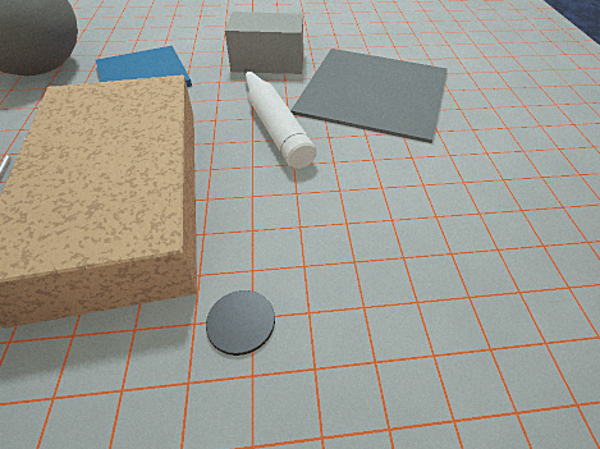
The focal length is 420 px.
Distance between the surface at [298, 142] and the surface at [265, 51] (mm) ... 101 mm
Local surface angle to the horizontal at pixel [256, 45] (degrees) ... 90 degrees
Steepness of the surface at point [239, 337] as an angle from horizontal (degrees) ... 0 degrees
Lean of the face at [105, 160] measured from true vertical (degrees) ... 90 degrees
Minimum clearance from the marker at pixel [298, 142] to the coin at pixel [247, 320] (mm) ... 73 mm
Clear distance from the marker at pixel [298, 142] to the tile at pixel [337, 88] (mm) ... 6 mm
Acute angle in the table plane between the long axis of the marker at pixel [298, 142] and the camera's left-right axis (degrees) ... 67 degrees
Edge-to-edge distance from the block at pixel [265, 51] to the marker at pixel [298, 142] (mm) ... 10 mm
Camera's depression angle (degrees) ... 50 degrees
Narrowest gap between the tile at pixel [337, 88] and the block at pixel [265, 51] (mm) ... 10 mm
